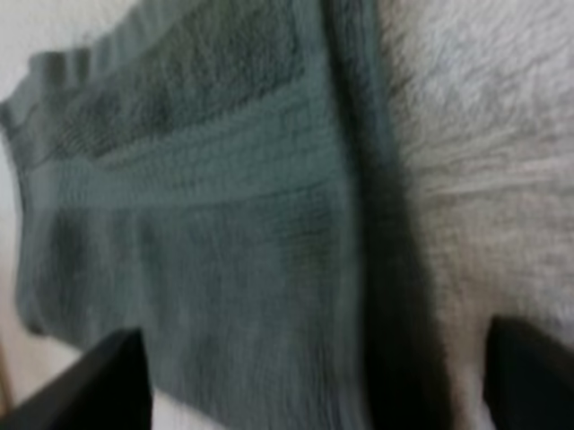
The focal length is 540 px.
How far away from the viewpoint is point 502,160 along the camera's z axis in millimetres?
103

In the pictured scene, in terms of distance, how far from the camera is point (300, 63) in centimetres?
13.4

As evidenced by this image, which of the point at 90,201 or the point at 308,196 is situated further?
the point at 90,201

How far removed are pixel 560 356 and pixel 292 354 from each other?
0.07 metres

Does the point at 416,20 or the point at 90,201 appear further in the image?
the point at 90,201

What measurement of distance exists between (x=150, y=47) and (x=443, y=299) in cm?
11.8

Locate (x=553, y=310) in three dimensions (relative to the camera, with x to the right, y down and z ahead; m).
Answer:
(0.048, 0.016, 0.102)

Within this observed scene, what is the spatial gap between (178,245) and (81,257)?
0.277 ft

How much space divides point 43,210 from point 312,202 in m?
0.19

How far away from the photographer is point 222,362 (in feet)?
0.59

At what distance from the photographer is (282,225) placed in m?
0.14

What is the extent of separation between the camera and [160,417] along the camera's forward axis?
26.5 centimetres

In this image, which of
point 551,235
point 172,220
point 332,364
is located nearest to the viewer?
point 551,235

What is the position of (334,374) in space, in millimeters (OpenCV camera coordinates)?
(10, 37, 133)

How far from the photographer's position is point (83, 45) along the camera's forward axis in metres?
0.23

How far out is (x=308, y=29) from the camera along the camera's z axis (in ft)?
0.42

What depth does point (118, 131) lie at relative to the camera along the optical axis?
192 mm

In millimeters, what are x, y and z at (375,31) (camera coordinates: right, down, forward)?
(18, -41, 118)

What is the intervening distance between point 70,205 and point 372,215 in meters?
0.17

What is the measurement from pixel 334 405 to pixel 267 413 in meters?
0.04

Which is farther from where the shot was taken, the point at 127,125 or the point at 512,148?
the point at 127,125

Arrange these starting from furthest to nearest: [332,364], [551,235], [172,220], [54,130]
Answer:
[54,130], [172,220], [332,364], [551,235]

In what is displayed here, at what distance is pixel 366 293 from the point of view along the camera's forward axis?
0.405 feet
